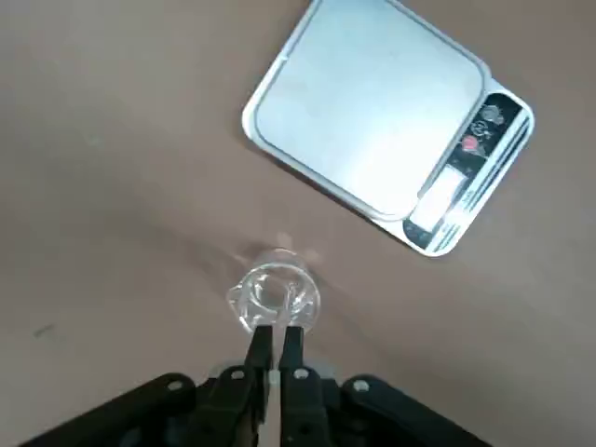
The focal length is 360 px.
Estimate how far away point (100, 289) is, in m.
0.32
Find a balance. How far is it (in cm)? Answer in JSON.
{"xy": [372, 107], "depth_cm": 27.1}
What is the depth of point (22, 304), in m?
0.32
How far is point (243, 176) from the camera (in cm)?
30.8
